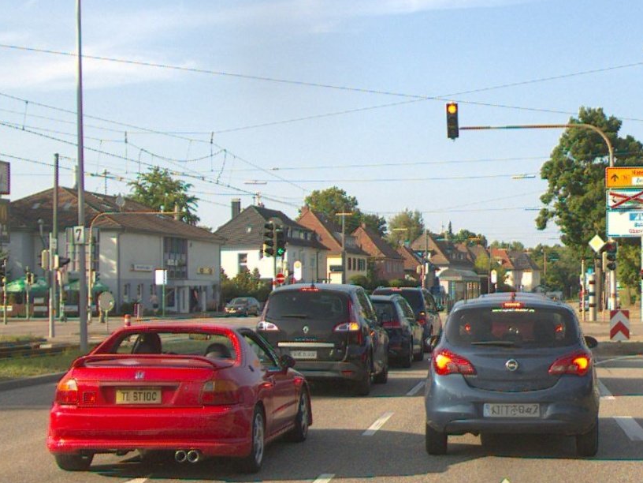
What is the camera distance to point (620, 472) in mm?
10908

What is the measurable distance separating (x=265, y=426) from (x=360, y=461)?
1033 mm

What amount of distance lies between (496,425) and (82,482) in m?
3.69

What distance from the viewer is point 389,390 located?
66.1ft

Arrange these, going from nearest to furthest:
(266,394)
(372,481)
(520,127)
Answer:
(372,481) → (266,394) → (520,127)

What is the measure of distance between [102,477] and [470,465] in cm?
317

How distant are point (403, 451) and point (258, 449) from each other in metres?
2.02

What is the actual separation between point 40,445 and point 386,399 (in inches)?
260

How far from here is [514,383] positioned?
38.5ft

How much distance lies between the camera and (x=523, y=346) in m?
11.8

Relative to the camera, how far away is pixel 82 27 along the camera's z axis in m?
28.6

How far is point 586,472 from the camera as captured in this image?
10.8 meters

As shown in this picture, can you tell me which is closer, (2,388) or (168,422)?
(168,422)

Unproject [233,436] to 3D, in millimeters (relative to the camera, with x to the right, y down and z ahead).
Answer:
(-710, 1511, 10514)

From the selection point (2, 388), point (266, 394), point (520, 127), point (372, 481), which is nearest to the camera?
point (372, 481)

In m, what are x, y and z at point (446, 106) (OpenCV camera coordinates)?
(4.20, -4.31, 42.95)

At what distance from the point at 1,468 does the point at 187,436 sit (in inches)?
77.1

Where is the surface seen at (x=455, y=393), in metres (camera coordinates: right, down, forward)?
(1.24, 1.35, 11.80)

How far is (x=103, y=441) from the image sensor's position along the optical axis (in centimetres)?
1056

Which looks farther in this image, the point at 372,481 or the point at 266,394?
the point at 266,394

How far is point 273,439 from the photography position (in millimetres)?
11676

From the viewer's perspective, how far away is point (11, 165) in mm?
43066
